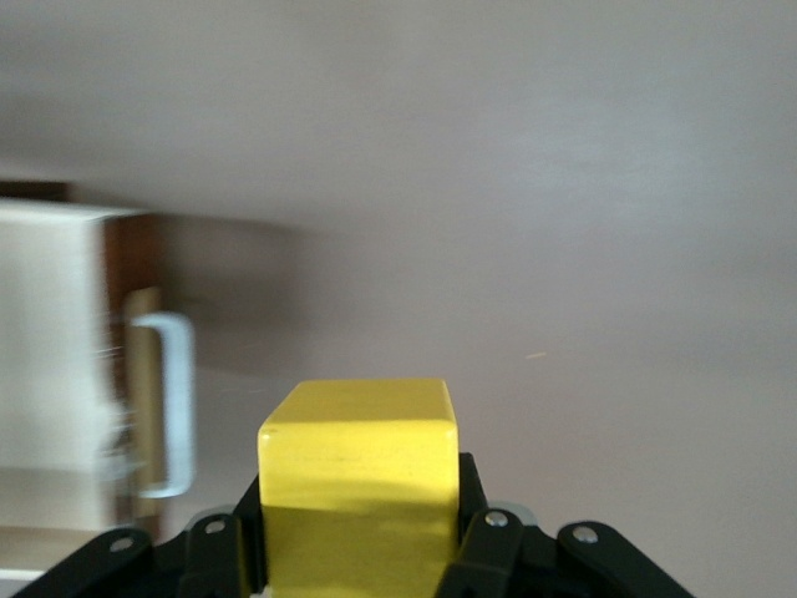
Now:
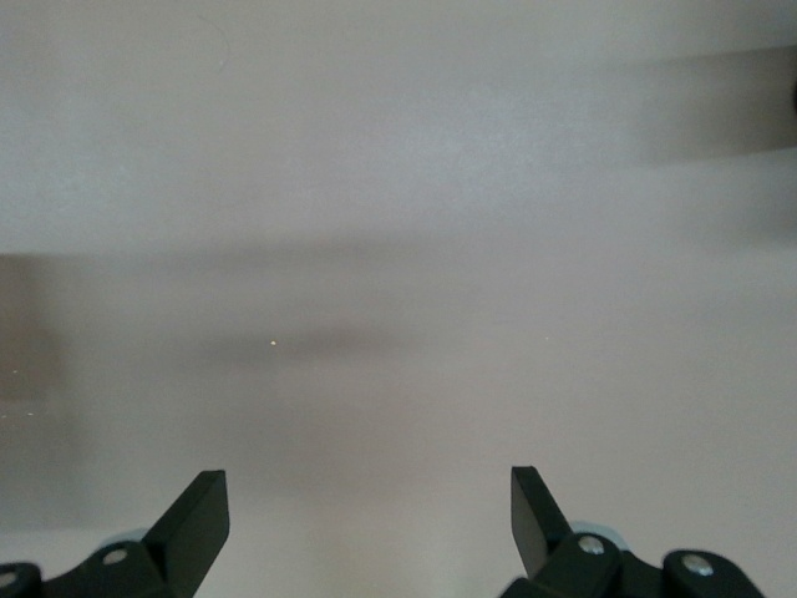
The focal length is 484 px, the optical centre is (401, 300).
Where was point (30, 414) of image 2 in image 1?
[247, 390]
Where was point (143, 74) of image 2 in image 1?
[459, 56]
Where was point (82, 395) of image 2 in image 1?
[306, 380]
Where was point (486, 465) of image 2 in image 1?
[709, 511]
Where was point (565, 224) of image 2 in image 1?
out of view
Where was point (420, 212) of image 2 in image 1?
[714, 246]
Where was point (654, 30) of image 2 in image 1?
out of view
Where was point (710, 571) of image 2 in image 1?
on the gripper
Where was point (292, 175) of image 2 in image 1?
[590, 187]
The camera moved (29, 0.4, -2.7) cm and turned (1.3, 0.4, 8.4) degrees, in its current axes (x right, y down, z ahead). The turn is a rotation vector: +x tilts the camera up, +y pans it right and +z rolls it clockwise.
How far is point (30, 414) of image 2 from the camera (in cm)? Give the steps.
Same point in image 1: (247, 390)
Lens distortion: small
Without the rotation = (247, 390) rotated by (-1.3, -0.4, -8.4) degrees = (258, 424)
Disparity in x = 258 − 30 = 228 px
Pixels from centre = 258 − 401 = -143 px
Depth = (focal length × move right − pixels from centre × move ahead) / disparity = (484 × 29 − (-143) × (-2.7)) / 228 = (14036 − 386.1) / 228 = 13649.9 / 228 = 59.9 cm
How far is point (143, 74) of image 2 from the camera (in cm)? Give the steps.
Same point in image 1: (459, 56)
Lens distortion: small
Without the rotation = (459, 56) rotated by (-1.3, -0.4, -8.4) degrees = (420, 64)
Disparity in x = 420 − 143 = 277 px
Pixels from centre = 420 − 401 = 19 px
Depth = (focal length × move right − pixels from centre × move ahead) / disparity = (484 × 29 − 19 × (-2.7)) / 277 = (14036 − (-51.3)) / 277 = 14087.3 / 277 = 50.9 cm
